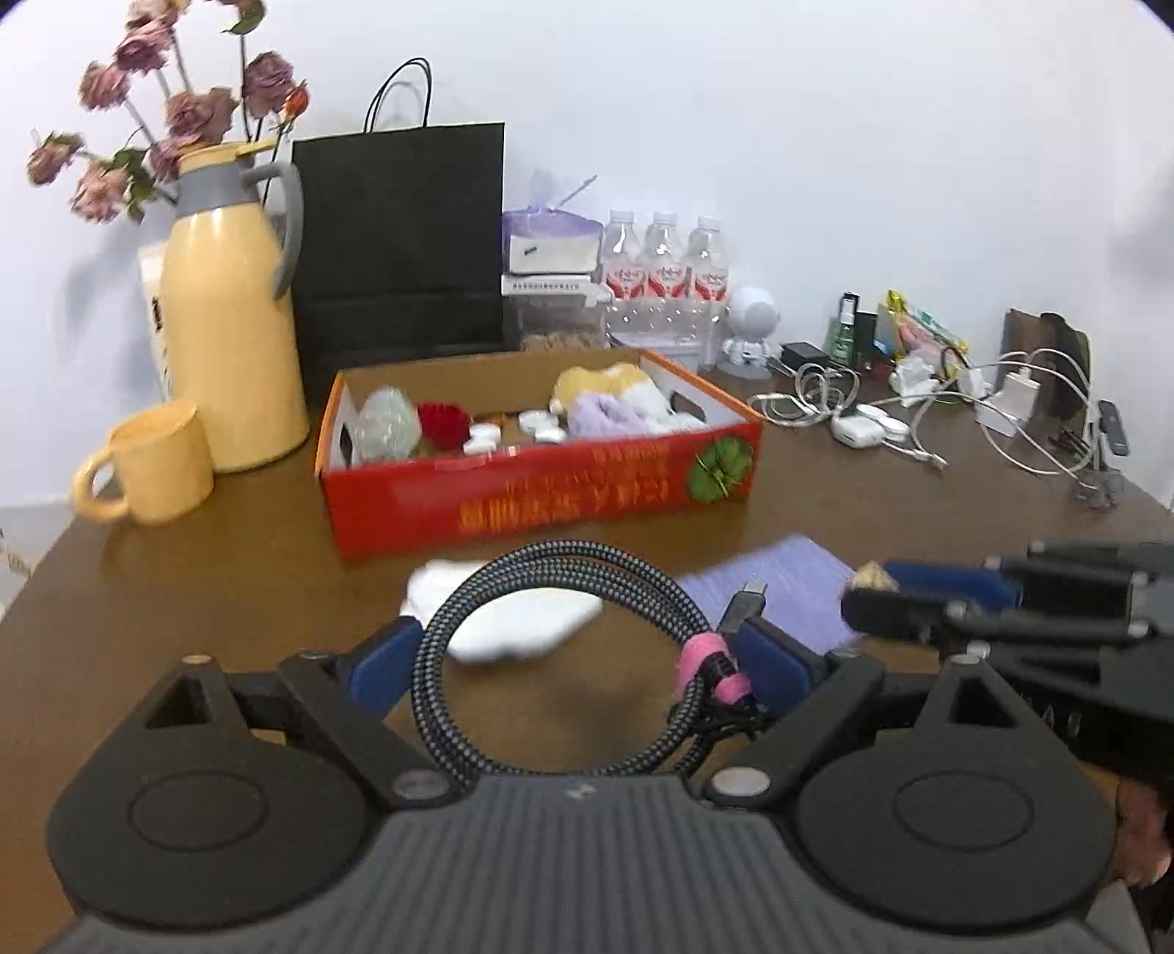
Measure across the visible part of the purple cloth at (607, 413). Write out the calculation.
True size ≈ 5.8 cm
Edge pixels: (567, 417), (634, 412)
Size in pixels = √((634 − 567)² + (417 − 412)²) = 67 px
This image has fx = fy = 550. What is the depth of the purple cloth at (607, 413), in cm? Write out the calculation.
Distance = focal length × true size ÷ size in pixels = 550 × 5.8 ÷ 67 = 47.6 cm
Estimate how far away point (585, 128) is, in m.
0.607
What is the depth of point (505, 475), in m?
0.352
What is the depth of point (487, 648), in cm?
27.4
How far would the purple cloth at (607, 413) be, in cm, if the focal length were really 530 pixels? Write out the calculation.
Distance = focal length × true size ÷ size in pixels = 530 × 5.8 ÷ 67 = 45.9 cm
